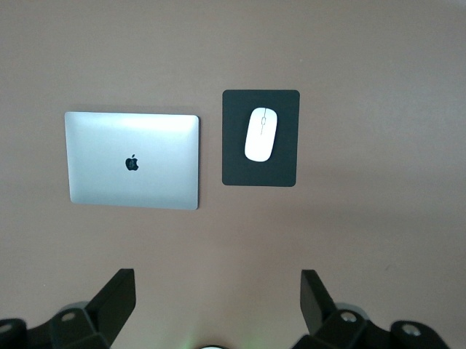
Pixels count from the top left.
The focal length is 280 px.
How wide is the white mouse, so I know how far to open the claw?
Maybe 5.7 cm.
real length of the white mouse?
Somewhere around 11.1 cm.
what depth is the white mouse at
Around 58.9 cm.
